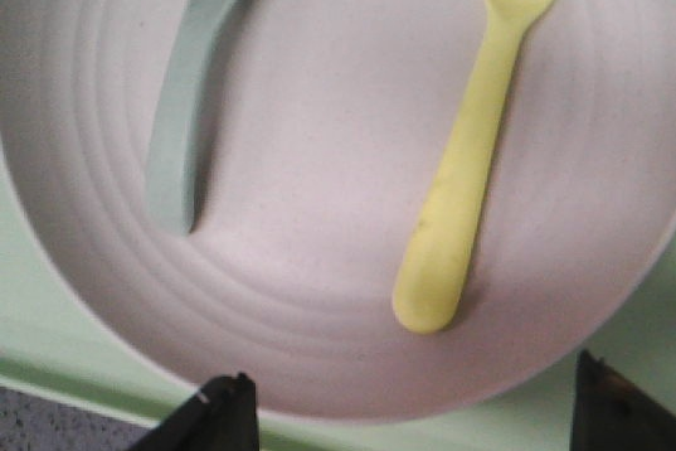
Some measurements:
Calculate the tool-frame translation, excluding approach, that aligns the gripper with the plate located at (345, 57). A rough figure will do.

Go 1 inch left and 2 inches up.

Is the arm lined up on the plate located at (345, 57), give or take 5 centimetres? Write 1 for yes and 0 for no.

0

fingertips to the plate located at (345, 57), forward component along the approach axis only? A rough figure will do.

Still 5 inches.

